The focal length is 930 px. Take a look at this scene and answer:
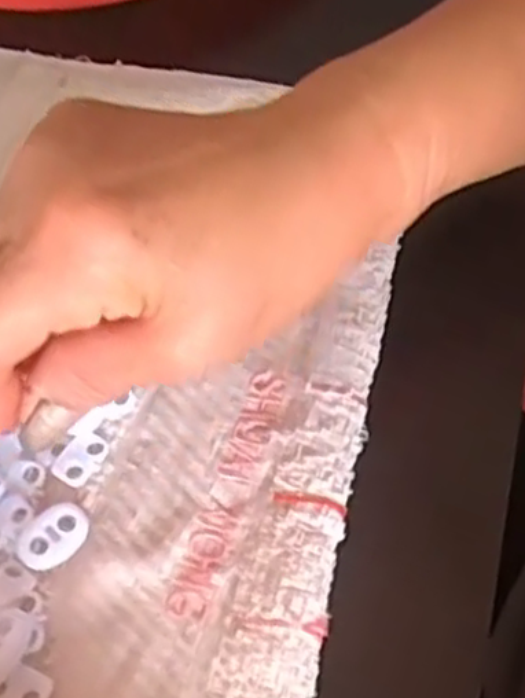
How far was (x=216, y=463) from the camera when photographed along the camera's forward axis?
292 millimetres

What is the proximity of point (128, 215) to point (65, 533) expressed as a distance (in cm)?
11.6

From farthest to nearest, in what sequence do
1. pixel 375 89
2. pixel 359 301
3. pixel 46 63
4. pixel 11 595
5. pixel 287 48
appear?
pixel 287 48 > pixel 46 63 > pixel 359 301 > pixel 11 595 > pixel 375 89

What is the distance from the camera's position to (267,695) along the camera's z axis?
0.829 ft

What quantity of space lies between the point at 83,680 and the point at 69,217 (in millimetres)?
136

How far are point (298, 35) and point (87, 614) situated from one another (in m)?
0.412

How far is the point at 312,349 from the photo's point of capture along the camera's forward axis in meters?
0.303

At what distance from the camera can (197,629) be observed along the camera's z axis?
0.873 ft

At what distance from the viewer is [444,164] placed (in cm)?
24.8

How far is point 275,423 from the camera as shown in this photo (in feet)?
0.960

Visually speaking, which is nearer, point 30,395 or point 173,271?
point 173,271

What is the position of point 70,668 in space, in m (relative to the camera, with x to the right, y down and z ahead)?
(-0.054, 0.090, 0.267)

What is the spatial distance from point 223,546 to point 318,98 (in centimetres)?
13.1

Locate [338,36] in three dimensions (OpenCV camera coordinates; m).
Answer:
(0.047, -0.195, 0.573)

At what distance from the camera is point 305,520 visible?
0.273m

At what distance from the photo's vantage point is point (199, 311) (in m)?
0.222

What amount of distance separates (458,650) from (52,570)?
41.5cm

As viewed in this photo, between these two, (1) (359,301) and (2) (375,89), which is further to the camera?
(1) (359,301)

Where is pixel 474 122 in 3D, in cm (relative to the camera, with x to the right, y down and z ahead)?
(5.7, -6.1, 24.9)

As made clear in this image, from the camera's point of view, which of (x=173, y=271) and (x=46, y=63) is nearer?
(x=173, y=271)

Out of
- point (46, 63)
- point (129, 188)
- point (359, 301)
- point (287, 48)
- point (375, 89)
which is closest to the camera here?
point (129, 188)

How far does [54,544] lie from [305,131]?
0.465ft

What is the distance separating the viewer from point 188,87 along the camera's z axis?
0.375 m
